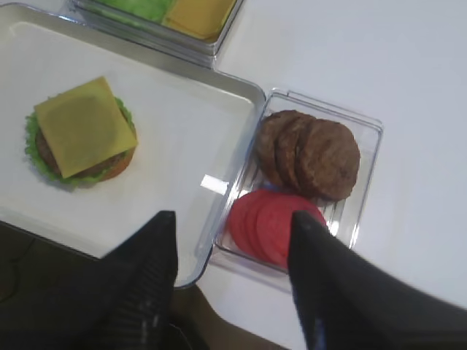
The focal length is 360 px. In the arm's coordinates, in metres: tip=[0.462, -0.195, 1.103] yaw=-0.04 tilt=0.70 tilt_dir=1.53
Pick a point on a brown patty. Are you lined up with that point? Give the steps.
Brown patty: pixel (328, 158)
Where the gripper would land if lowered straight down: (232, 267)
Offset right in the image ≈ 0.106 m
Offset up in the image ≈ 0.114 m
Image right, in the arm's axes = (cos(yaw), sin(yaw)) = (cos(-0.04), sin(-0.04)) = (0.999, -0.040)
Image up, in the arm's axes = (-sin(yaw), cos(yaw)) = (0.040, 0.999)
Move = offset right × image right + offset up × image up = 0.106 × (0.999, -0.040) + 0.114 × (0.040, 0.999) = (0.110, 0.110) m
Goal = tip + move = (0.462, -0.195) + (0.110, 0.110) = (0.572, -0.085) m
Length of the move = √(0.110² + 0.110²) = 0.156 m
Lined up (within 0.02 m)? 0.156 ≥ 0.02, so no
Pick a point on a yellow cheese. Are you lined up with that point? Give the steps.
Yellow cheese: pixel (83, 125)
Where the gripper would land if lowered straight down: (232, 267)
Offset right in the image ≈ -0.159 m
Offset up in the image ≈ 0.144 m
Image right, in the arm's axes = (cos(yaw), sin(yaw)) = (cos(-0.04), sin(-0.04)) = (0.999, -0.040)
Image up, in the arm's axes = (-sin(yaw), cos(yaw)) = (0.040, 0.999)
Move = offset right × image right + offset up × image up = -0.159 × (0.999, -0.040) + 0.144 × (0.040, 0.999) = (-0.153, 0.150) m
Goal = tip + move = (0.462, -0.195) + (-0.153, 0.150) = (0.309, -0.045) m
Length of the move = √((-0.153)² + 0.150²) = 0.214 m
Lined up (within 0.02 m)? 0.214 ≥ 0.02, so no
